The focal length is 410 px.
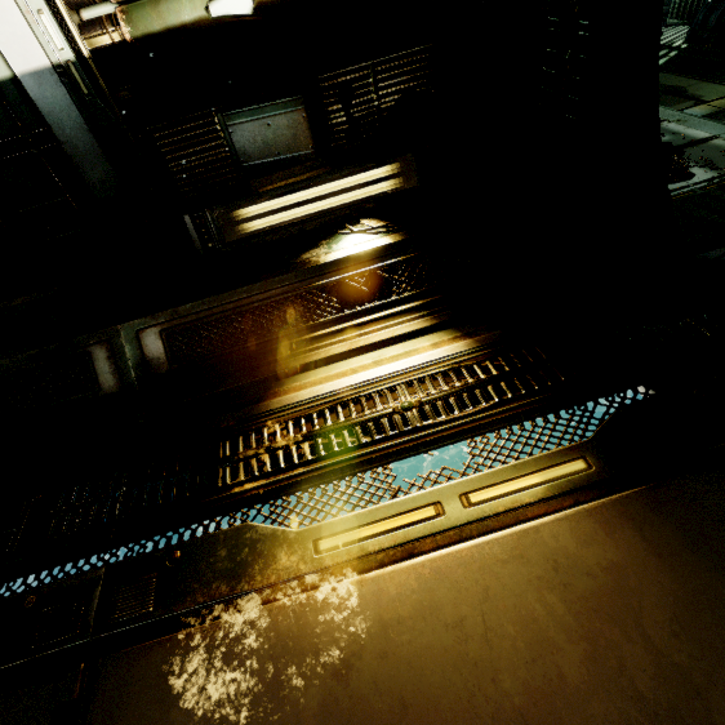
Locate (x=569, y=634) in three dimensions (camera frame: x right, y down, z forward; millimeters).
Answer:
(800, 1050, 1645)

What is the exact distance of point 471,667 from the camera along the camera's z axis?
63.9 inches

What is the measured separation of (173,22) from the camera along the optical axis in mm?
3270

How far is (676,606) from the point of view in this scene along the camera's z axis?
1650mm

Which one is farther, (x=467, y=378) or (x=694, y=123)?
(x=694, y=123)

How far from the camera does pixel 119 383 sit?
298cm

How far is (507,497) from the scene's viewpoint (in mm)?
2010

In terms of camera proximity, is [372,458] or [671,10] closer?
[372,458]

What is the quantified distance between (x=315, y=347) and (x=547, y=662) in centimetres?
217

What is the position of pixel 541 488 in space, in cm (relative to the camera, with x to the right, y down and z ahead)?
(85, 60, 201)

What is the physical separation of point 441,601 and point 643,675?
2.37ft

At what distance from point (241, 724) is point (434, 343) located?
222cm

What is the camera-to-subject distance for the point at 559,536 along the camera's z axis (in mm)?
1894

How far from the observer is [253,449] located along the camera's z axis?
250 centimetres

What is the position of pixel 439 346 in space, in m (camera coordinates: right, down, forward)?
(0.52, -0.11, 2.86)

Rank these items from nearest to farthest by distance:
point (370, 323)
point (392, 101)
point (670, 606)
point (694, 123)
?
1. point (670, 606)
2. point (370, 323)
3. point (392, 101)
4. point (694, 123)

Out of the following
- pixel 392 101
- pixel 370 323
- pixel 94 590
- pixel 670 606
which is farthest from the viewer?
pixel 392 101

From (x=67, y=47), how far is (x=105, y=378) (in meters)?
2.73

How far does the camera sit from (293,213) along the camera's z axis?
3.38 meters

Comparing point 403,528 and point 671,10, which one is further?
point 671,10

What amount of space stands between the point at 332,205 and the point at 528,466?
2500 mm

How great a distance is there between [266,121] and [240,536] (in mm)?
2921

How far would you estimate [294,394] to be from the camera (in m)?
2.78
